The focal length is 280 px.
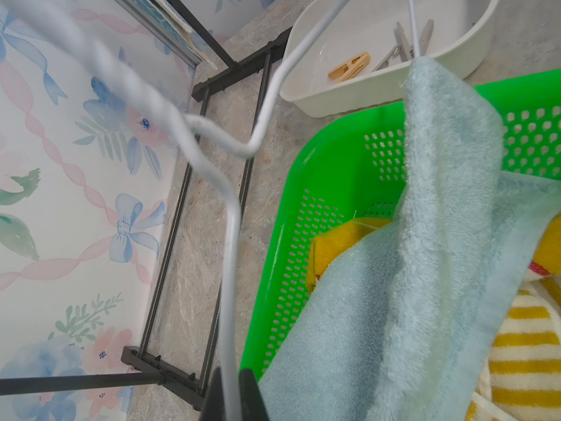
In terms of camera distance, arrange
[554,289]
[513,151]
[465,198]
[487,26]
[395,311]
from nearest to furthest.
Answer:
[395,311]
[465,198]
[554,289]
[513,151]
[487,26]

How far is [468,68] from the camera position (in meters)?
0.321

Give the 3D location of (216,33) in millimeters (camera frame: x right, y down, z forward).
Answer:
(-180, -454, 774)

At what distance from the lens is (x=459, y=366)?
7.98 inches

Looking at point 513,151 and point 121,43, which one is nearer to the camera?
point 513,151

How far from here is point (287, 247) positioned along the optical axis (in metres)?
0.293

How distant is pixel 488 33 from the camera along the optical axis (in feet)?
0.985

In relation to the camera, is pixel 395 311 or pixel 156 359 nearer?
pixel 395 311

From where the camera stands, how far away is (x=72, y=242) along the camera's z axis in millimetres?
492

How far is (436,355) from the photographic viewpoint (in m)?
0.145

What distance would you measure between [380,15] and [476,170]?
1.093ft

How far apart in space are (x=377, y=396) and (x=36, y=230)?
575 mm

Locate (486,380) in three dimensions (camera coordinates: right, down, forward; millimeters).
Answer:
(135, 106, 207)

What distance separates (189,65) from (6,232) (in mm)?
606

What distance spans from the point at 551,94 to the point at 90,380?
52.6 centimetres

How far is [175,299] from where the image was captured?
511 mm

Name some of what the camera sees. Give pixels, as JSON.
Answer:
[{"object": "white wire hanger", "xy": [229, 240]}]

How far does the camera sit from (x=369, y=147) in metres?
0.300
